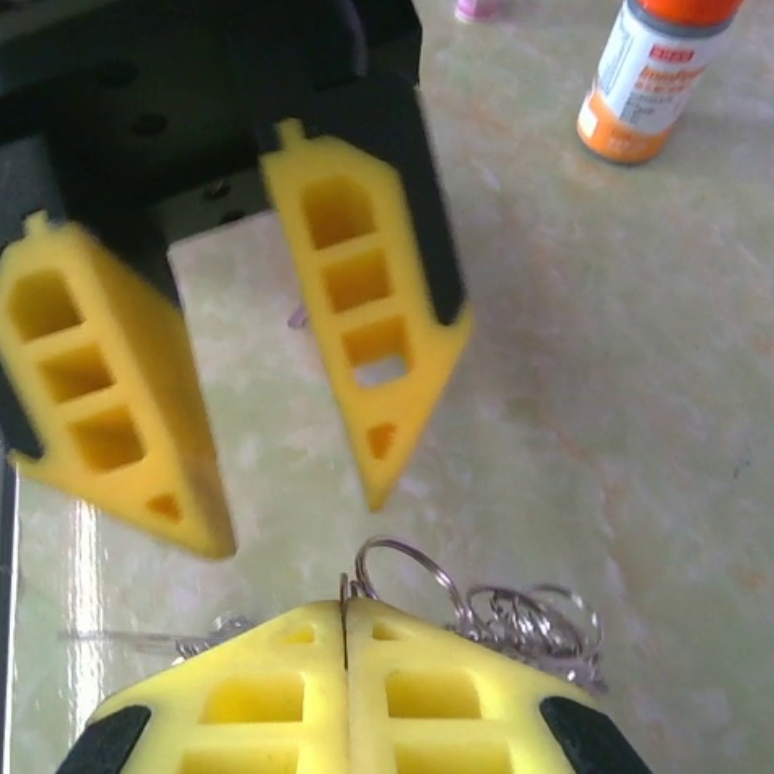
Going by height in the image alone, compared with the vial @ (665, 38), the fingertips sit lower.
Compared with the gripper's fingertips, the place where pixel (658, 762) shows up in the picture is lower.
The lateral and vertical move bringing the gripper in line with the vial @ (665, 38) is 16 cm right and 10 cm up.
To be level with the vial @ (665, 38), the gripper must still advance 28 cm.
